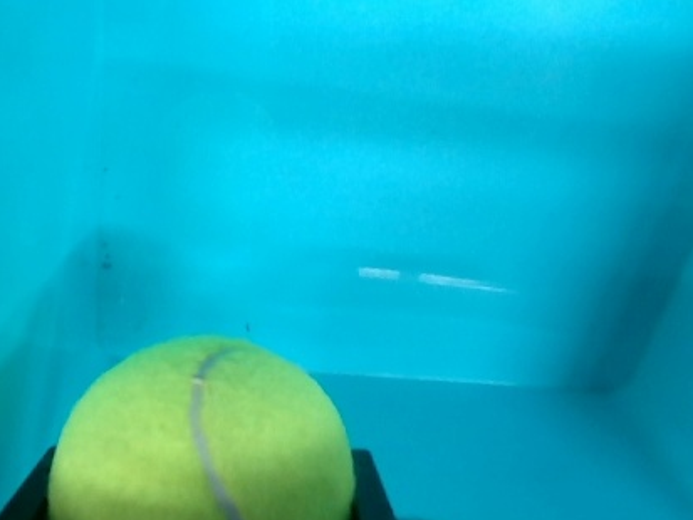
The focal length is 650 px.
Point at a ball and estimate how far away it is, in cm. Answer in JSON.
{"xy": [202, 470], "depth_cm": 11.8}
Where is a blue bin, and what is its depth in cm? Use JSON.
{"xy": [416, 114], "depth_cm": 21.5}
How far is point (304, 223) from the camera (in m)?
0.232
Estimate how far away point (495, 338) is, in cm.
26.0
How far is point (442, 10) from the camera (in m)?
0.200
